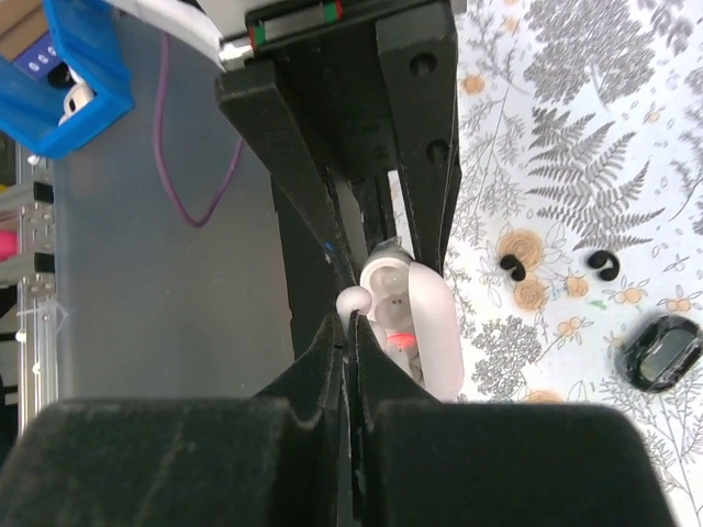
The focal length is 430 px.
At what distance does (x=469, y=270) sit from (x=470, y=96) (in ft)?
0.577

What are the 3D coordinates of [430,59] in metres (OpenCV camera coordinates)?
(0.023, -0.061, 0.125)

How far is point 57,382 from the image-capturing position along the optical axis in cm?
60.8

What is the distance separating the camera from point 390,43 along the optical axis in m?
0.119

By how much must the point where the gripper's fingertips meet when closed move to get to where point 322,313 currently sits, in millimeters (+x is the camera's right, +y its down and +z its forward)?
(-30, 29, 316)

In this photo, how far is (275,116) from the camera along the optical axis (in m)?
0.138

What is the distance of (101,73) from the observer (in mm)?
551

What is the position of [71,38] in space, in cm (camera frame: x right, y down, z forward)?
(-34.5, -28.3, 52.6)

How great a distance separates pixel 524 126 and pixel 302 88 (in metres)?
0.326

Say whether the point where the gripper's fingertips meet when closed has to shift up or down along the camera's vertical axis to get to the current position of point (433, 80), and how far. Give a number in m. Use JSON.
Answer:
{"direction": "up", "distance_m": 0.075}

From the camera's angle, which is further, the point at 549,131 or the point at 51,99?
the point at 51,99

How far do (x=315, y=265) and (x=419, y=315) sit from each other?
0.326 m

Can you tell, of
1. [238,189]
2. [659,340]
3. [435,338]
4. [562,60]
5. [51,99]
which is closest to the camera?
[435,338]

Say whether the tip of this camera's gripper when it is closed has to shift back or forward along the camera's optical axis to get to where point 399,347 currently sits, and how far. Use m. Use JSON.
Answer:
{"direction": "forward", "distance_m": 0.029}

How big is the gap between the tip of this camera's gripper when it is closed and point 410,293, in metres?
0.025

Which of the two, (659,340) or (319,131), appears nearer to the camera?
(319,131)

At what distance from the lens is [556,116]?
40.0 centimetres

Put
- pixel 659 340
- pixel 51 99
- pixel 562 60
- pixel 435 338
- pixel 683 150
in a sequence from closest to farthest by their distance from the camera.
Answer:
pixel 435 338
pixel 659 340
pixel 683 150
pixel 562 60
pixel 51 99

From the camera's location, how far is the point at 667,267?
357 mm

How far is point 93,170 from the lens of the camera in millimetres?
617

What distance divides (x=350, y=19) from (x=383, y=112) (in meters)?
0.046

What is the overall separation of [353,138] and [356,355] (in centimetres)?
10.8

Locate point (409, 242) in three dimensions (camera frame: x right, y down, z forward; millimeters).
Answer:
(58, -27, 439)

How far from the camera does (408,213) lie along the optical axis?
167mm

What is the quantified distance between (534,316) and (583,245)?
0.077m

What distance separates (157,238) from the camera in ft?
1.841

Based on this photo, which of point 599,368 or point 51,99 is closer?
point 599,368
